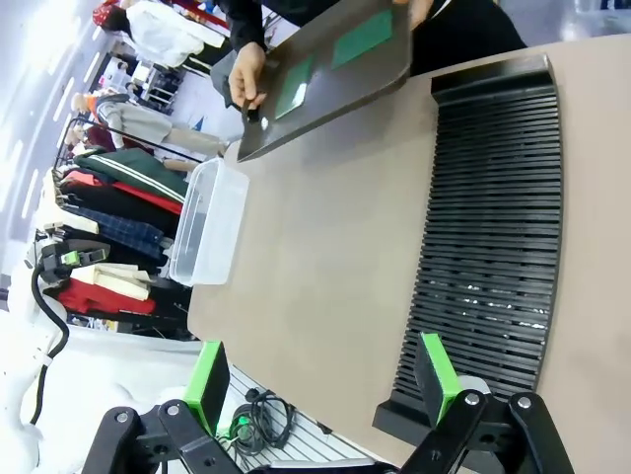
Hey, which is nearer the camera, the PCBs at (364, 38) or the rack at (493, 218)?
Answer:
The closer one is the rack.
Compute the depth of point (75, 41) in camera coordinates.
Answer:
The camera is 4.249m from point (75, 41).
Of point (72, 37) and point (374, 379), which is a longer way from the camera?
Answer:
Farther: point (72, 37)
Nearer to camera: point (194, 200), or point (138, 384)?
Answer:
Pretty sure it's point (194, 200).
